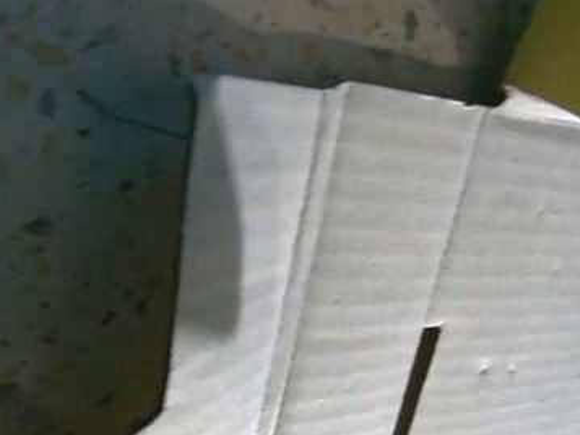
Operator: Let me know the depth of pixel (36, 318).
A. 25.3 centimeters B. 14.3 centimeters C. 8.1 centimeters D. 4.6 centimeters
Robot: C.
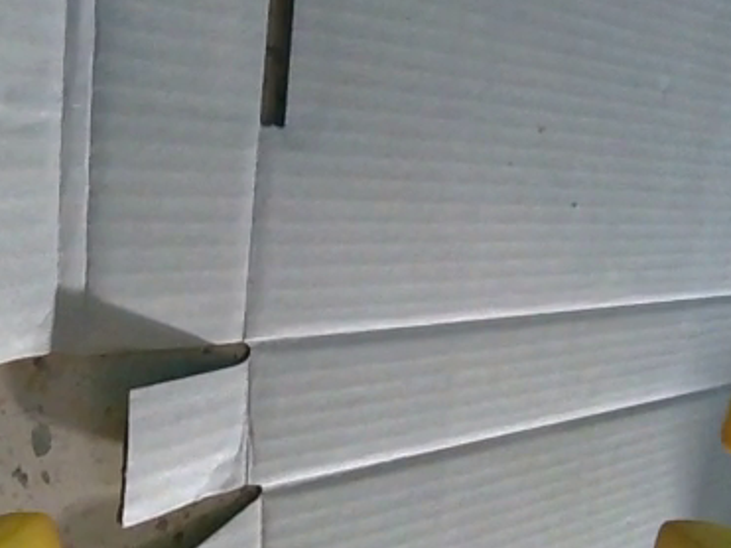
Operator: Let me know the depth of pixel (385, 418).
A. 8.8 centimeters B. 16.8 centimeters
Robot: B.
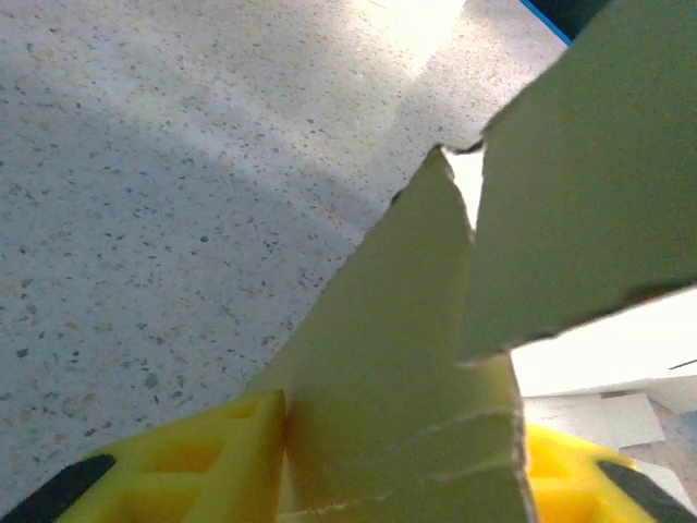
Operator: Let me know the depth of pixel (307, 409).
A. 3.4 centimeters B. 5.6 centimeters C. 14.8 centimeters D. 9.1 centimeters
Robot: D.
